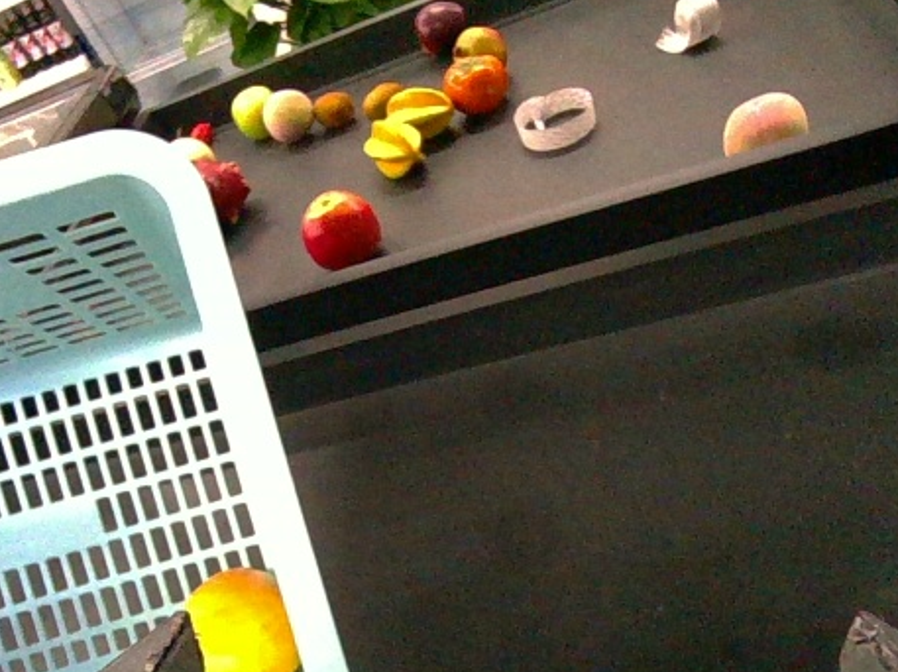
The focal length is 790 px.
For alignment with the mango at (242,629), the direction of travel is left.
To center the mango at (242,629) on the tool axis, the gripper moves 4 inches left and 8 inches down.
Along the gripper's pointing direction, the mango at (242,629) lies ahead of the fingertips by 9 inches.
